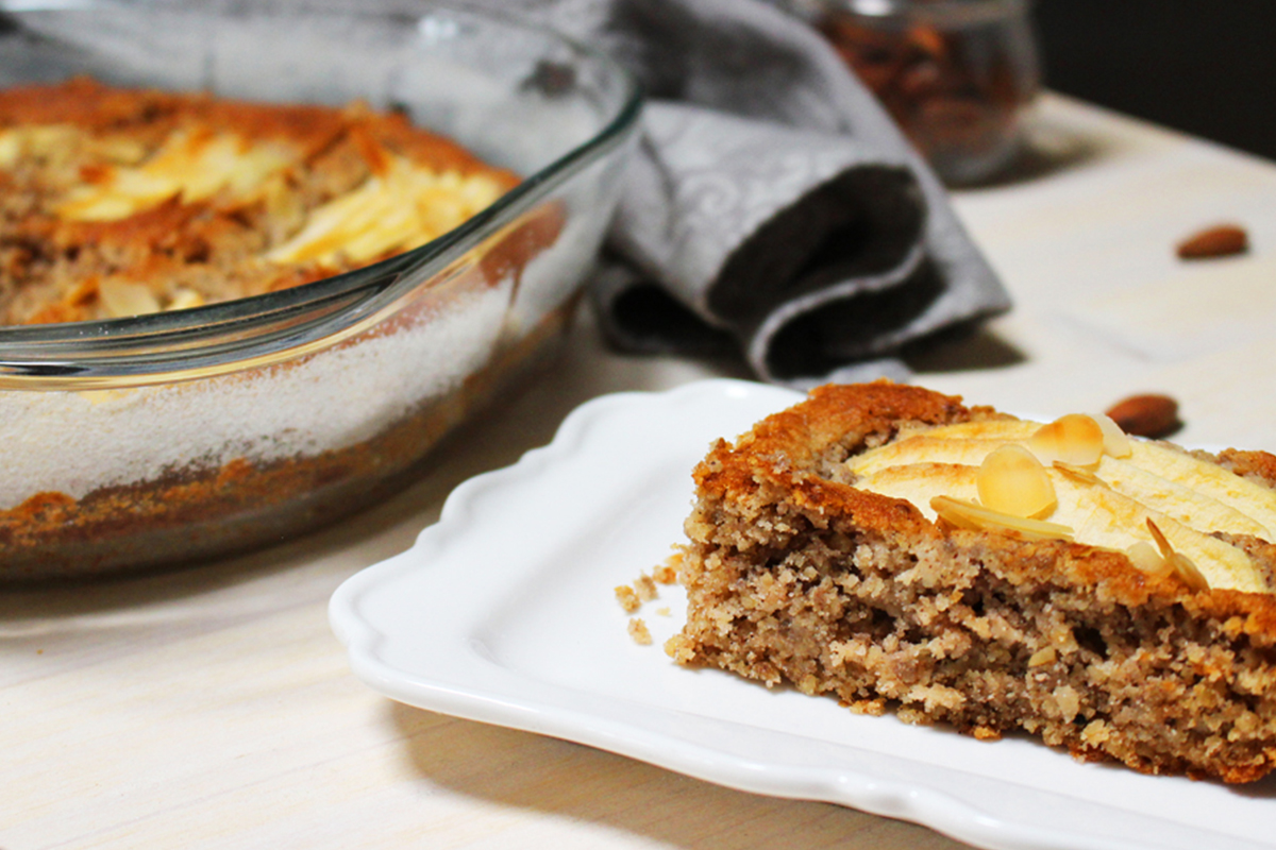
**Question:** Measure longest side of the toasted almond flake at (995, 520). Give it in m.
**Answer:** 0.020 meters.

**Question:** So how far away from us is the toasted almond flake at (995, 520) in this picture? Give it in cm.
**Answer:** 24.5 centimeters.

